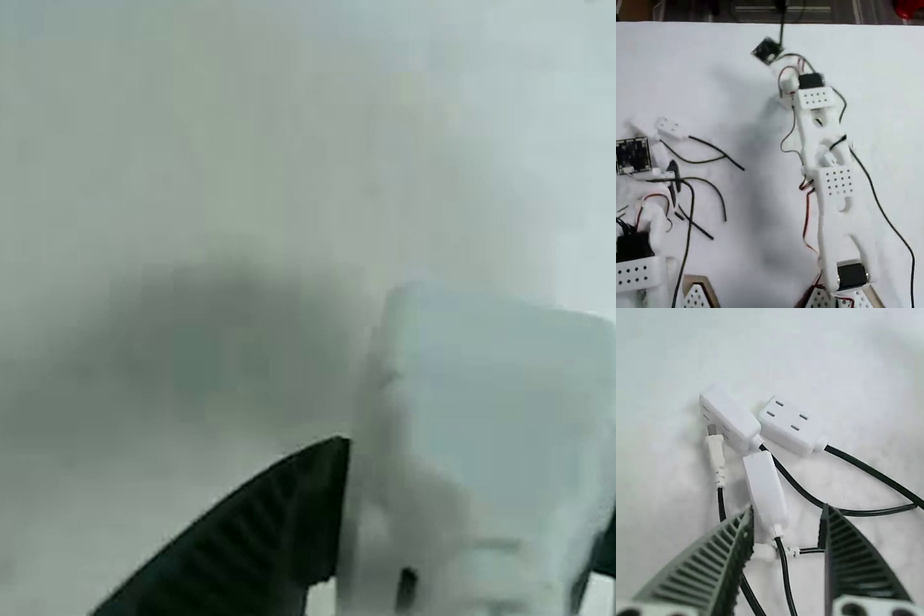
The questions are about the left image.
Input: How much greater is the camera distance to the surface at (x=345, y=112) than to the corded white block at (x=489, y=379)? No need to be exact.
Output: 5 cm
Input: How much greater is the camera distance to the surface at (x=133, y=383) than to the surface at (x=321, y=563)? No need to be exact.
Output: 3 cm
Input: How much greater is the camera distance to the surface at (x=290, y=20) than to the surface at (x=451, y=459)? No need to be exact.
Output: 6 cm
